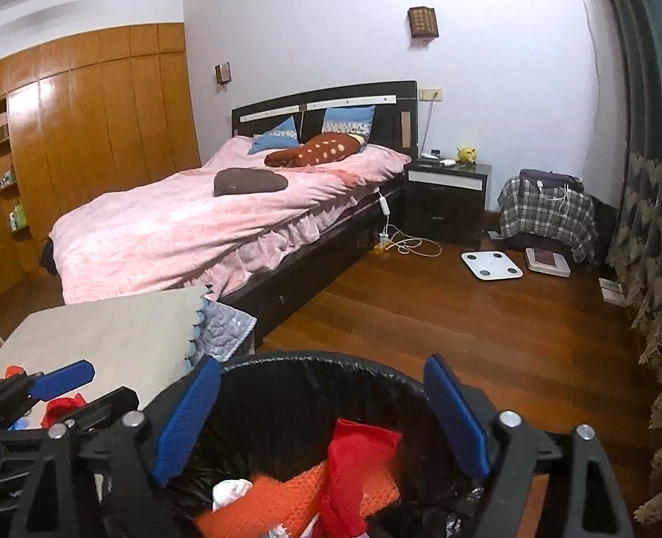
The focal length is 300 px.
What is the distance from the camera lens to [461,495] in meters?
0.170

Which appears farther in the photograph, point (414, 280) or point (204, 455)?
point (414, 280)

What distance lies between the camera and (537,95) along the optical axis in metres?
1.260

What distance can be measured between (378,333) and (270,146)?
172.6 cm

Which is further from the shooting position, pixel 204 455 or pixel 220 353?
pixel 220 353

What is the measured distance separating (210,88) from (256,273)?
9.547 ft

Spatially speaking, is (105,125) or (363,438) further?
(105,125)

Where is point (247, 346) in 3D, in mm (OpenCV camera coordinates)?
(-186, 174, 632)

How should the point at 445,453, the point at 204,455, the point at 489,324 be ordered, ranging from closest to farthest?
1. the point at 445,453
2. the point at 204,455
3. the point at 489,324

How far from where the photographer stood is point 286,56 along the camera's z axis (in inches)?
82.50

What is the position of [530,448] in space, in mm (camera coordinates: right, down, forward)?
(59, 51, 60)

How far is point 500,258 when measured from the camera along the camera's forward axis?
1.476 m

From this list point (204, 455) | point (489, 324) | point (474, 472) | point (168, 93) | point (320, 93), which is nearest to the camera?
point (474, 472)

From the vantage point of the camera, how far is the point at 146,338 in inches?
15.37

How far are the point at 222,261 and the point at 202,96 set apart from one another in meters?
3.044

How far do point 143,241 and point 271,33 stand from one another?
8.019 feet

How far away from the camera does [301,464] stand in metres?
0.314

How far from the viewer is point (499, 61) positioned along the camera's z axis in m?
1.301

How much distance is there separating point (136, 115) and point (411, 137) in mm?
2910

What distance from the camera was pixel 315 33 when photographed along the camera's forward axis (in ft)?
6.096

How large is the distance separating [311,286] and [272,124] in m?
1.840

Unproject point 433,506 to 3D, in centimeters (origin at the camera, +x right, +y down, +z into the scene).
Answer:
(9.4, 21.1, 19.0)

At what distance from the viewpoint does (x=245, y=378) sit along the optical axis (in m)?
0.318
